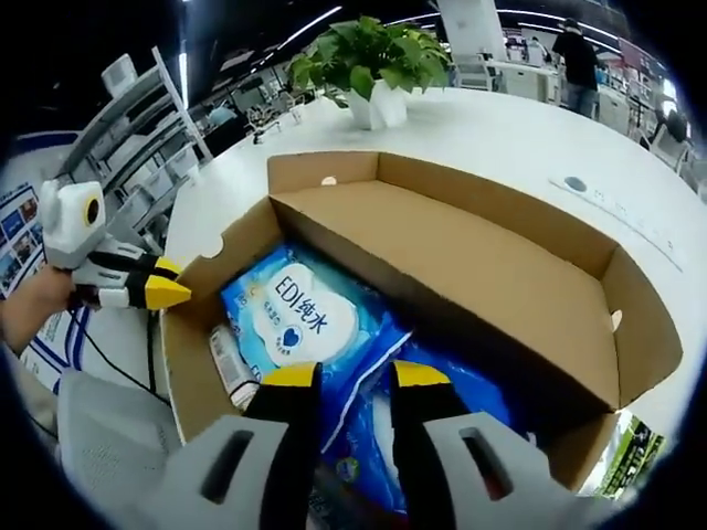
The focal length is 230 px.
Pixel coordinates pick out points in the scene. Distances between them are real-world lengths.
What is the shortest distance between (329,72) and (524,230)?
48.5 cm

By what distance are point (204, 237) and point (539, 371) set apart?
0.54 m

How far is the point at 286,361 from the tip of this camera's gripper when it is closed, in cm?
6.6

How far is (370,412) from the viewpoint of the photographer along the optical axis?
0.11 meters

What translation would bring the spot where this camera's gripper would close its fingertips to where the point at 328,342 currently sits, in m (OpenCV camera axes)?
(-0.028, -0.001, 0.018)

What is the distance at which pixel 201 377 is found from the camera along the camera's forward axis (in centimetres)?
14.0

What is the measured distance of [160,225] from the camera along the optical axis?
7.920 ft

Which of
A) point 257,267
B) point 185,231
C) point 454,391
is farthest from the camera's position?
point 185,231

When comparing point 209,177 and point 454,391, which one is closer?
point 454,391

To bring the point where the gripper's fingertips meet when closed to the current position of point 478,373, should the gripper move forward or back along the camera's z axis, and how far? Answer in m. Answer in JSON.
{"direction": "back", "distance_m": 0.036}

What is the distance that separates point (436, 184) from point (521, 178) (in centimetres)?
14.9

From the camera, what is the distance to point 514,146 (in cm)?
30.7

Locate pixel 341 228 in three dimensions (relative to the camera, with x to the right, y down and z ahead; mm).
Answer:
(-8, -21, 144)

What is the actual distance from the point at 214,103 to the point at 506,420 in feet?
23.87

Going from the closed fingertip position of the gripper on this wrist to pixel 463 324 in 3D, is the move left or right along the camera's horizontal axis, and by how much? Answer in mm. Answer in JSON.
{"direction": "right", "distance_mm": 36}

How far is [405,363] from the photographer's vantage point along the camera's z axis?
102 millimetres

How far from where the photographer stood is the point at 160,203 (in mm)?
1570

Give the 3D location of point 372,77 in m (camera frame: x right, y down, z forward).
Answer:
(0.038, -0.373, 0.365)

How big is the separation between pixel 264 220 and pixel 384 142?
1.103ft

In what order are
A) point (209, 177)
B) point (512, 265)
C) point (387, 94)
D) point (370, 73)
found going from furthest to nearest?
point (209, 177) → point (387, 94) → point (370, 73) → point (512, 265)

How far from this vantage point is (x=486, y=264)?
12.0 centimetres

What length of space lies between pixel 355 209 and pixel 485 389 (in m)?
0.15

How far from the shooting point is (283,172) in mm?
213

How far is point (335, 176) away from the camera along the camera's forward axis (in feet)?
0.84

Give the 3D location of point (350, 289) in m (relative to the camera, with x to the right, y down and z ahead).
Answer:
(-0.003, 0.021, 0.167)

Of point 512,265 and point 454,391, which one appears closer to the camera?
point 454,391

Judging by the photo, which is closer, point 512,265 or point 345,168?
point 512,265
